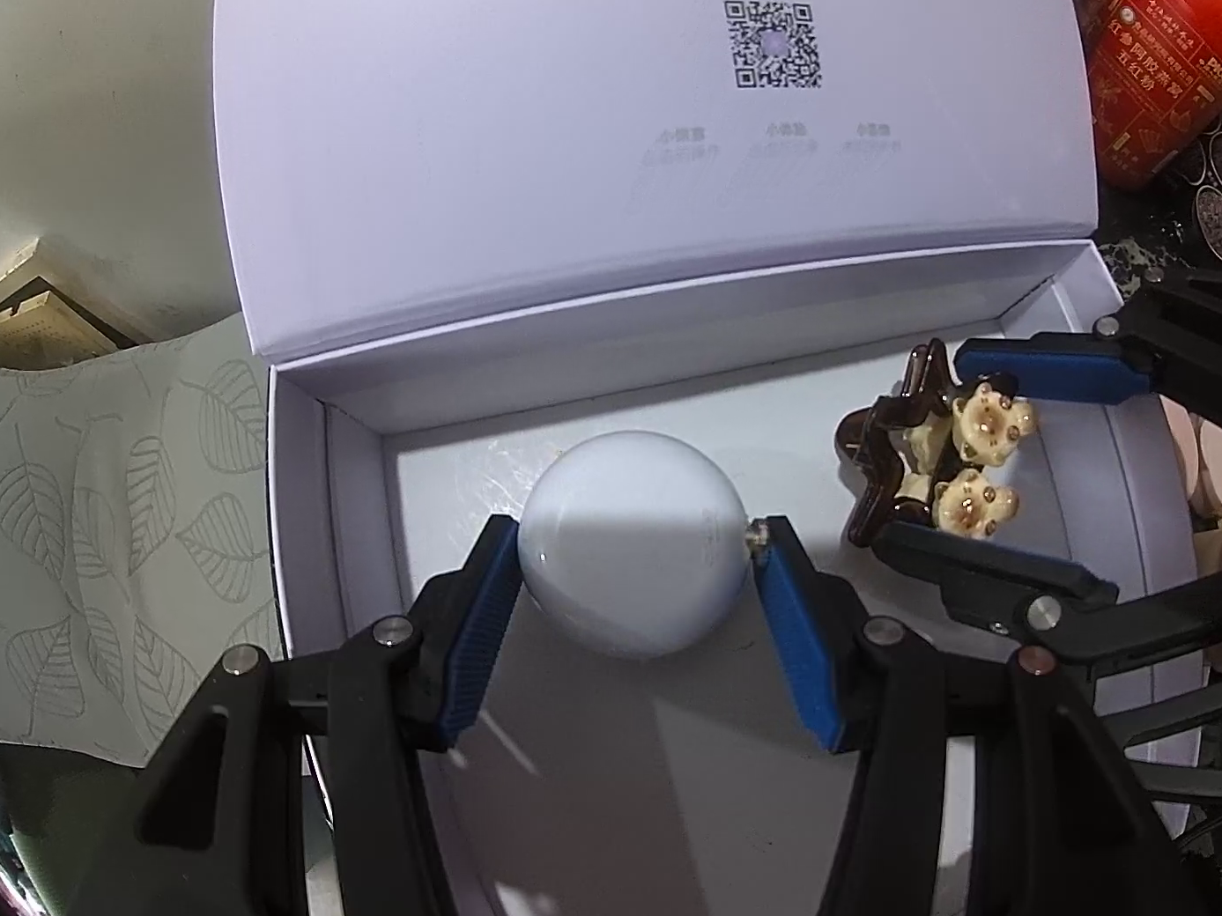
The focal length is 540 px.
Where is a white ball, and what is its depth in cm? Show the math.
Position in the image: (635, 557)
Edges: (558, 458), (712, 627)
Apparent size = √((712 - 558)² + (627 - 458)²) = 229 px
Real size ≈ 4.7 cm
Depth = focal length × real size / apparent size = 540 × 4.7 / 229 = 11.1 cm
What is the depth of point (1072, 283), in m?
0.13
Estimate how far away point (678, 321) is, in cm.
11.6
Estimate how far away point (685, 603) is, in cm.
10.0
